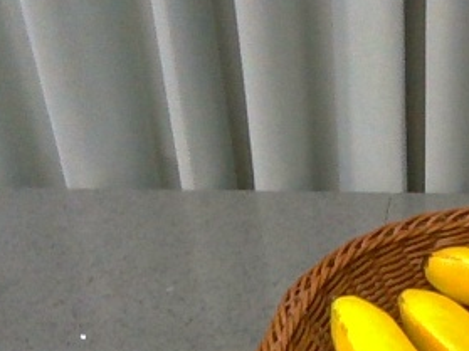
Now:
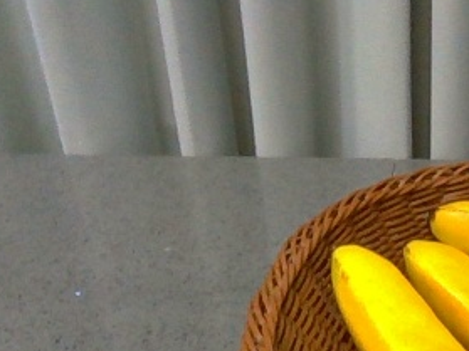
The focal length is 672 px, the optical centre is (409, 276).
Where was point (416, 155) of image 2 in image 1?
[410, 187]
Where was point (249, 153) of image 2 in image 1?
[248, 186]
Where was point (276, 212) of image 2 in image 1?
[275, 249]
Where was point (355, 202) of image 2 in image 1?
[351, 250]
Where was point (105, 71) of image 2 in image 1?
[107, 107]
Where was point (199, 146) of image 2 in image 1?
[198, 179]
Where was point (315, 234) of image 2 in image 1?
[313, 284]
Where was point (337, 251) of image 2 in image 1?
[335, 301]
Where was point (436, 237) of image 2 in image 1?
[429, 283]
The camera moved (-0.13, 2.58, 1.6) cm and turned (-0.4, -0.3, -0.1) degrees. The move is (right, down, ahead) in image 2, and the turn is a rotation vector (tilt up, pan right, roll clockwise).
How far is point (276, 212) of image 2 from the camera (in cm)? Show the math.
Match in image 1: (275, 249)
Lens distortion: small
Corrected for the turn = (275, 249) rotated by (0.4, 0.3, 0.1) degrees = (279, 244)
Disparity in y = 244 - 212 = 32 px
Pixels from centre = 244 - 276 = -32 px
Depth = (focal length * move down - pixels from centre * move ahead) / disparity = (672 * 2.58 - (-32) * 1.6) / 32 = (1733.76 - (-51.2)) / 32 = 1784.96 / 32 = 55.8 cm
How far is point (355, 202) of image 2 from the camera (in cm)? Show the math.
Match in image 1: (351, 250)
Lens distortion: small
Corrected for the turn = (351, 250) rotated by (0.4, 0.3, 0.1) degrees = (355, 245)
Disparity in y = 245 - 202 = 43 px
Pixels from centre = 245 - 276 = -31 px
Depth = (focal length * move down - pixels from centre * move ahead) / disparity = (672 * 2.58 - (-31) * 1.6) / 43 = (1733.76 - (-49.6)) / 43 = 1783.36 / 43 = 41.5 cm
